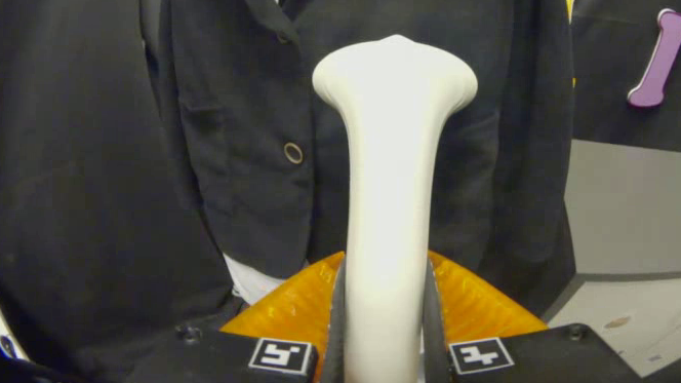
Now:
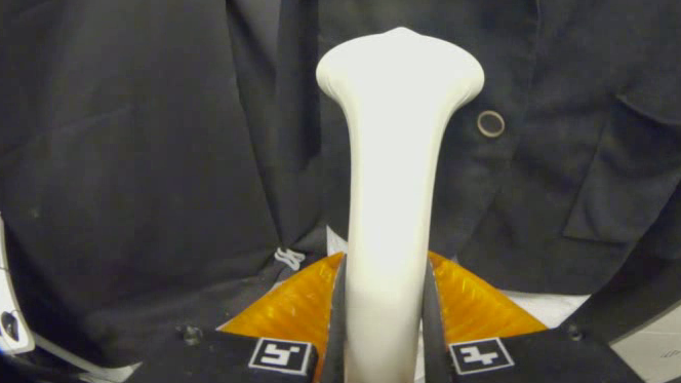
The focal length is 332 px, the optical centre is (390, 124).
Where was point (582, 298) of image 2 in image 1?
hidden
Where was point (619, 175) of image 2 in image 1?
hidden
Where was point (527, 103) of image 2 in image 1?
[312, 132]
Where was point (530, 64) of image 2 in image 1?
[301, 102]
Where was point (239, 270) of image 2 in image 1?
[201, 308]
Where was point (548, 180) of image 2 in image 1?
hidden
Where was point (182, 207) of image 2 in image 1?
[136, 250]
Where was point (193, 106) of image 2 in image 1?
[130, 156]
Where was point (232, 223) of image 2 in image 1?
[185, 262]
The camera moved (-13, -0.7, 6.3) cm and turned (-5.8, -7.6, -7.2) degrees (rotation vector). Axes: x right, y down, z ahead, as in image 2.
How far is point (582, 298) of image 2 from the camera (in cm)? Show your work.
In image 1: hidden, so can't triangulate
Depth: about 26.7 cm
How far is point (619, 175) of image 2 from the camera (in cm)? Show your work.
In image 1: hidden, so can't triangulate
Depth: about 20.9 cm
